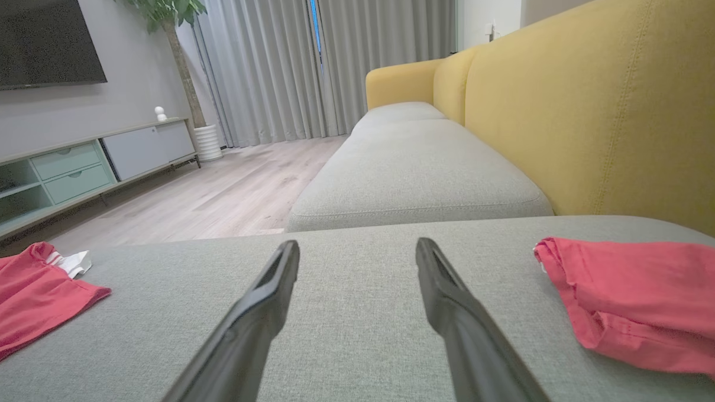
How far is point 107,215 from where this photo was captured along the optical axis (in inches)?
74.57

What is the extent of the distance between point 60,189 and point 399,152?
206.3 cm

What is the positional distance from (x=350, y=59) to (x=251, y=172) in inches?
72.15

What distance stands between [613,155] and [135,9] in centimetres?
372.4

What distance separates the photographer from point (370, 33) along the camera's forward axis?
3.274m

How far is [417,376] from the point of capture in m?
0.193

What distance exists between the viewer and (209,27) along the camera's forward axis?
341.4 cm

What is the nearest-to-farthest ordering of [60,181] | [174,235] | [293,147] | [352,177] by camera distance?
1. [352,177]
2. [174,235]
3. [60,181]
4. [293,147]

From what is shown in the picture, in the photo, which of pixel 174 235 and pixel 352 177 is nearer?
pixel 352 177

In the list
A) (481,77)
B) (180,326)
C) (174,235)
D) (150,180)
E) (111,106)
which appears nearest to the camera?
(180,326)

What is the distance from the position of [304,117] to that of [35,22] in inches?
92.57

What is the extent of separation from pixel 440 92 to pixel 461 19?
123.1 cm

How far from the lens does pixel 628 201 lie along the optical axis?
0.480 metres

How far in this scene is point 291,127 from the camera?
3727 mm

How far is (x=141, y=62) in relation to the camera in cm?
272.8

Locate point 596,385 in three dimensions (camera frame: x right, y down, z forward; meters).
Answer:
(0.155, 0.119, 0.175)

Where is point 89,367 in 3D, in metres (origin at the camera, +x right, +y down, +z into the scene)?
(-0.235, 0.145, 0.231)

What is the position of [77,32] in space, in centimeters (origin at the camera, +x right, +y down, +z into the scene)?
(-204.2, -123.8, 208.6)

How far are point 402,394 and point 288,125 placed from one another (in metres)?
3.807

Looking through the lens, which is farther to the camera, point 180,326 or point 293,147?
point 293,147

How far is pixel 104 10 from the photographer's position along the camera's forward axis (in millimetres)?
2399

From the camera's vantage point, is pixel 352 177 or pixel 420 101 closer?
pixel 352 177

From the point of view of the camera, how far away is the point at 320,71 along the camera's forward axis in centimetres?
347.7
